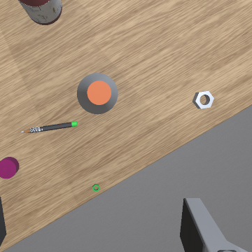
Compared with the jaws, the cylinder at (7, 167) is off to the left.
Measured sideways from the fingers, the position of the pencil at (51, 127) is 104 mm to the left.
Right now, the nut at (96, 189) is 410 mm from the gripper tips.
Straight-line range from the fingertips to the bottle at (97, 93): 221 mm.
Projected onto the approach axis, the distance from the fingertips to the pencil at (51, 127) comes to 369 mm.
